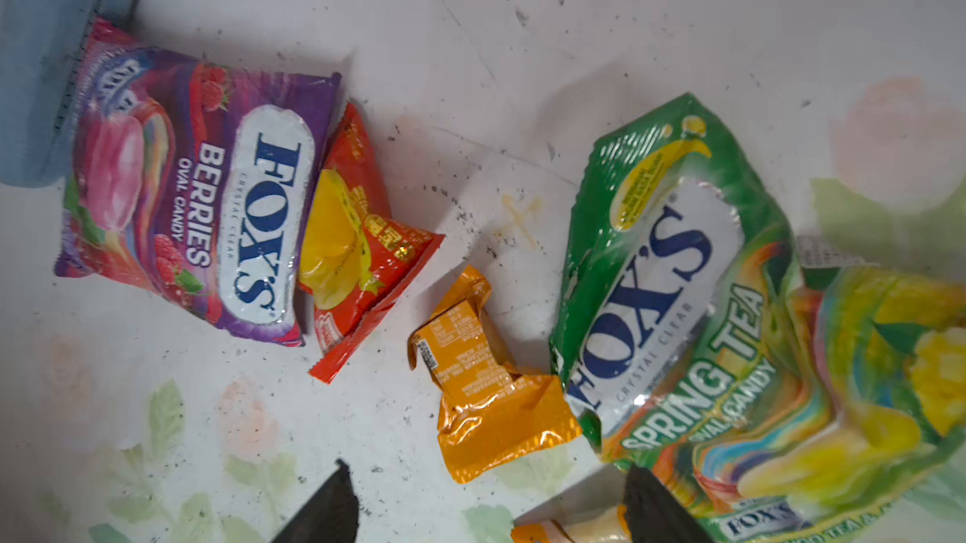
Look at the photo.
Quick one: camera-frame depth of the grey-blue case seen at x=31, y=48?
19.8 cm
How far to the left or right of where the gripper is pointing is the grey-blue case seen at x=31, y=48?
left: 22.7 cm
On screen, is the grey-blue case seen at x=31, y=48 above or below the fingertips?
above
